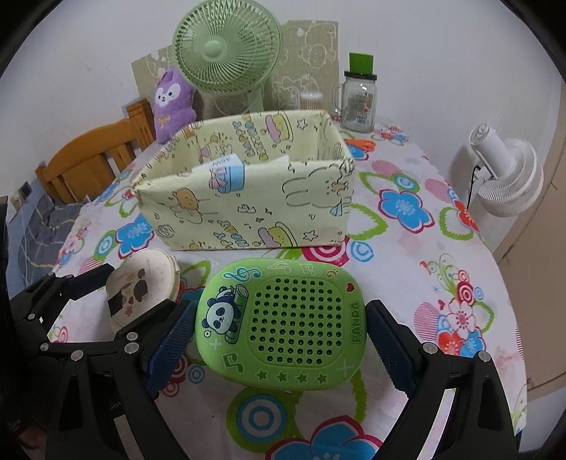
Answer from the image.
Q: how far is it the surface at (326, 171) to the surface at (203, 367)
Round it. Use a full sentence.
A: The straight-line distance between the surface at (326, 171) and the surface at (203, 367) is 18 cm.
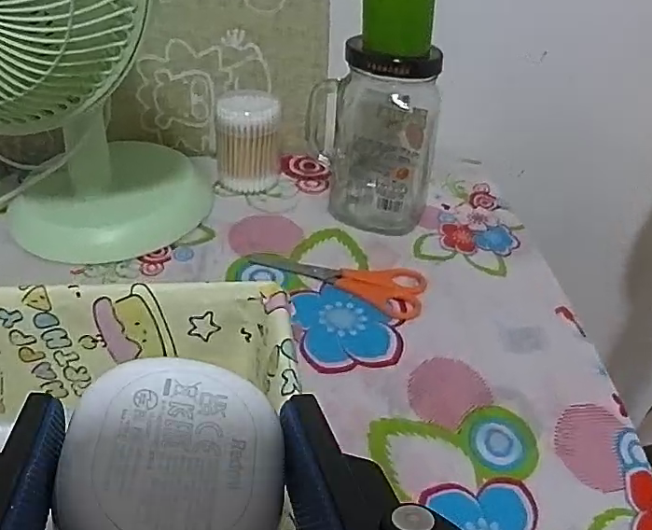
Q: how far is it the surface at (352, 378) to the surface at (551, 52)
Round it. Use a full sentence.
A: The straight-line distance between the surface at (352, 378) and the surface at (551, 52) is 41 cm.
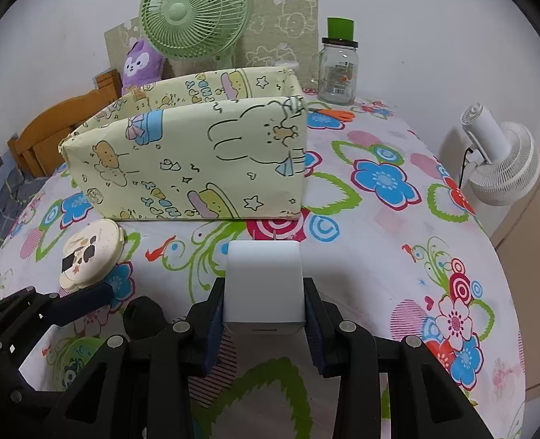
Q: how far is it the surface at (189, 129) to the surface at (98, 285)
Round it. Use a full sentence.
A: The straight-line distance between the surface at (189, 129) and the surface at (98, 285) is 12 cm.
